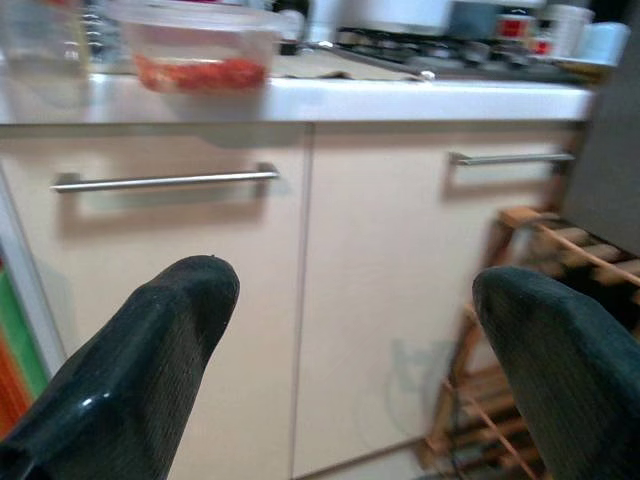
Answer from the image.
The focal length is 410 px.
Tell me if the surface at (327, 263) is nearer to the camera than 140 centimetres. Return a boolean. true
In this picture, how far from the camera is the surface at (397, 211)? Round it. Write numbers in words. fifty-six centimetres
how far the surface at (392, 174) from the surface at (397, 211)
Round it. Write numbers in words. six centimetres
